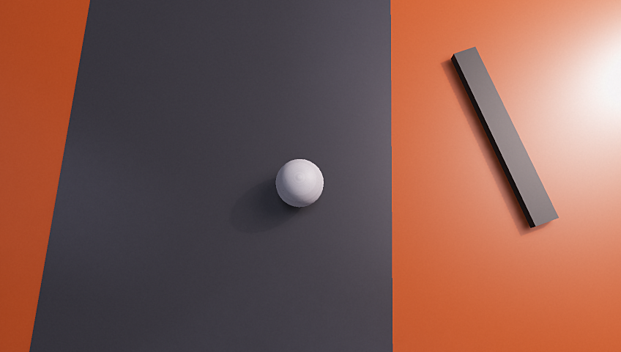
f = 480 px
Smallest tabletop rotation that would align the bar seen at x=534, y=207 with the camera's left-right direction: 70°
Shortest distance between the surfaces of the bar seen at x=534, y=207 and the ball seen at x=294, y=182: 155 millimetres
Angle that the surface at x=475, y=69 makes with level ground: 0°
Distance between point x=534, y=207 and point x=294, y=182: 206 millimetres
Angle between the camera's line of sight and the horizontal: 76°
